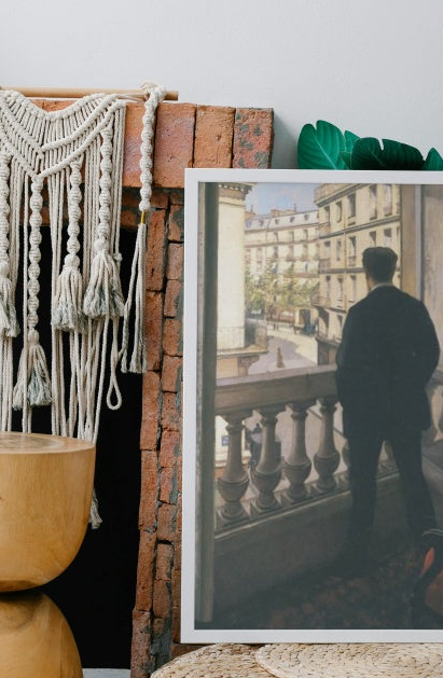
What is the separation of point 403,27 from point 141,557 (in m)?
1.33

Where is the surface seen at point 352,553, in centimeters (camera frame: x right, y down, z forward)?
(24, 39, 192)

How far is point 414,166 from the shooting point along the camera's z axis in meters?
2.09

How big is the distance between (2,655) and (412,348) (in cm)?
90

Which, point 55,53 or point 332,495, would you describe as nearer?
point 332,495

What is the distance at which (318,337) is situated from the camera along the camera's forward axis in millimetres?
1908

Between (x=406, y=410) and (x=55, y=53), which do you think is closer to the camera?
(x=406, y=410)

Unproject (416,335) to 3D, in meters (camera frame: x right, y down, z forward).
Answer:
(0.36, -0.01, 1.90)

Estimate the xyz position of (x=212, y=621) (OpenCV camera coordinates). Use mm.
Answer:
(-16, 519, 1931)

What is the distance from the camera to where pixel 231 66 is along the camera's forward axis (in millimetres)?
2377

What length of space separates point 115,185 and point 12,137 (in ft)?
0.78

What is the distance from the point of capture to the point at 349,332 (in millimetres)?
1901

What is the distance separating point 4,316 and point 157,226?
0.37m

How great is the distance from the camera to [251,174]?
191cm

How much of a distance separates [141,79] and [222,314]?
0.73 m

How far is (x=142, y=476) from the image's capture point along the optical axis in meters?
2.20

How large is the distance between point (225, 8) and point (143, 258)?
654 mm

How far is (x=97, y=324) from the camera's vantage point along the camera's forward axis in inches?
86.2

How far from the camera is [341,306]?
75.2 inches

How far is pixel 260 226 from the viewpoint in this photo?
1.92m
